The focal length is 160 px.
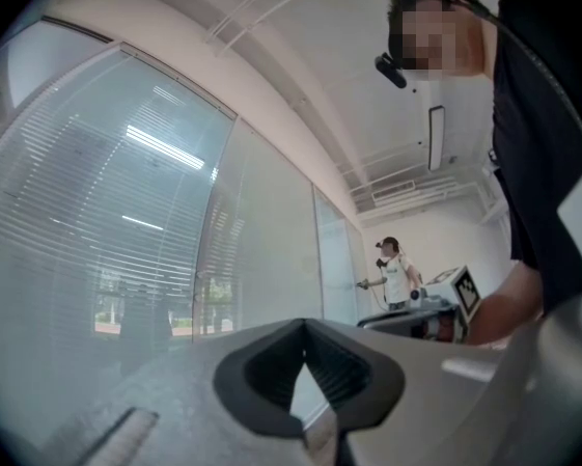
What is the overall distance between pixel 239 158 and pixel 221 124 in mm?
281

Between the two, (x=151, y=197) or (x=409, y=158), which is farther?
(x=409, y=158)

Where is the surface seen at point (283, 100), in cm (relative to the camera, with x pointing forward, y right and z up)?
(186.0, -10.8, 188.3)

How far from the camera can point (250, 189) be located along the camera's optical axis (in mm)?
963

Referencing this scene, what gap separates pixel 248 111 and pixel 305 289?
1.55 m

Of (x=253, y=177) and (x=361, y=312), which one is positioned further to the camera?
(x=361, y=312)

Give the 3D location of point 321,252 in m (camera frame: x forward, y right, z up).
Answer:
(1.501, 0.294, -0.192)

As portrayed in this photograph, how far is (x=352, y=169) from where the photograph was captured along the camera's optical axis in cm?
292.5

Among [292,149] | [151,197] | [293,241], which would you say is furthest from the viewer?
[292,149]

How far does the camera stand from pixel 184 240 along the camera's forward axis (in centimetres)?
57.8

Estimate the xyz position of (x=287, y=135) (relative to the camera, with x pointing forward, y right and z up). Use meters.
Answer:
(1.622, -0.037, 1.102)

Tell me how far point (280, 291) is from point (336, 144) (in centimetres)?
261.5

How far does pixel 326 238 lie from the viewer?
5.568 feet

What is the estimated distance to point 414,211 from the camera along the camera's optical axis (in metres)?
2.85

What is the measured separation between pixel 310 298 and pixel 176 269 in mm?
948

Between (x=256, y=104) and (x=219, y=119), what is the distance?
0.66 m

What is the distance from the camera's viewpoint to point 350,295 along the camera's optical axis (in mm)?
1860

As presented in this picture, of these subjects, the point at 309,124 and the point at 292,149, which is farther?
the point at 309,124

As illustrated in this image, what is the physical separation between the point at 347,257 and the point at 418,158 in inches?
97.00

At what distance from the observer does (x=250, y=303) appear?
0.73 metres

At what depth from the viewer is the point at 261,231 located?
0.95 m

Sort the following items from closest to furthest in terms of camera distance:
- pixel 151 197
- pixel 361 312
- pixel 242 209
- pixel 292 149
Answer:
pixel 151 197 → pixel 242 209 → pixel 292 149 → pixel 361 312

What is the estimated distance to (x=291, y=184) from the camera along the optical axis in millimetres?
1391
